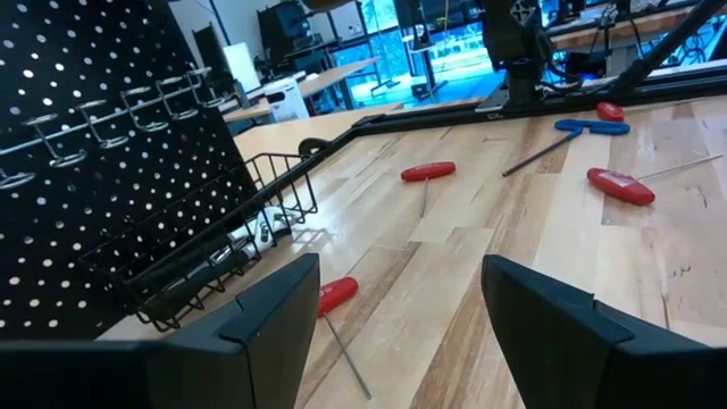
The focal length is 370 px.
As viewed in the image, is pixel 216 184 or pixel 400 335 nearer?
pixel 400 335

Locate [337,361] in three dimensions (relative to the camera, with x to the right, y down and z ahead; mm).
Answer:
(-23, 118, 282)

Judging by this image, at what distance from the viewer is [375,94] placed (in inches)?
196.73

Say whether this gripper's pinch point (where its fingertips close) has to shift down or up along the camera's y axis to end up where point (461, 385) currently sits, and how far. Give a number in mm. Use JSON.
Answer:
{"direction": "down", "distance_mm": 95}

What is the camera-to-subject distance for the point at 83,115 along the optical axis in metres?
0.361

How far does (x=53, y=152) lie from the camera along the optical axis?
0.342m

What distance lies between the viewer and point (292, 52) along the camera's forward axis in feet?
15.569

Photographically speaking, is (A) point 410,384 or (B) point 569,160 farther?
(B) point 569,160

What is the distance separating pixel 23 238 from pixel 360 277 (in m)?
0.309

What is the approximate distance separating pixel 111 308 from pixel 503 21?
2.114 ft

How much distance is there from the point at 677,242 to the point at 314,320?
1.046 ft

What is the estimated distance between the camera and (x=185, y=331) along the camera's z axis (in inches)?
2.47

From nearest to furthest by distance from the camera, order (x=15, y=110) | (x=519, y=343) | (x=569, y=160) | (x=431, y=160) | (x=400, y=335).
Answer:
(x=519, y=343), (x=400, y=335), (x=15, y=110), (x=569, y=160), (x=431, y=160)

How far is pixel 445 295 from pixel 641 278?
5.63 inches

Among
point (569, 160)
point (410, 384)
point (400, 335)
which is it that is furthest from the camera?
point (569, 160)

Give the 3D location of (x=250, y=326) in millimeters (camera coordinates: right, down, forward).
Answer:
(-20, 21, 64)

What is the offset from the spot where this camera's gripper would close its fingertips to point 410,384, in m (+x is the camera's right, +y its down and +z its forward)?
(0.019, 0.100, 0.137)

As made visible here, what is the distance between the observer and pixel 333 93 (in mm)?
4537

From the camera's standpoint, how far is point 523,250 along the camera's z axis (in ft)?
1.090

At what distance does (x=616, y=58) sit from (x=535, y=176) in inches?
69.33

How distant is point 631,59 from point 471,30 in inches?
112.86

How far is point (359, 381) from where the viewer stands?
0.261m

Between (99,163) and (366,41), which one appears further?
(366,41)

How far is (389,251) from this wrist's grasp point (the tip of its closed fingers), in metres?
0.286

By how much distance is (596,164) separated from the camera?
1.403ft

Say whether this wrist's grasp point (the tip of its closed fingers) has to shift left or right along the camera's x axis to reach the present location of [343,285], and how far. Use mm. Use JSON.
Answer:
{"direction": "left", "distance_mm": 32}

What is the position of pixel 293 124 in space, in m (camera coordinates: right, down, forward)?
(-0.256, -0.290, 1.279)
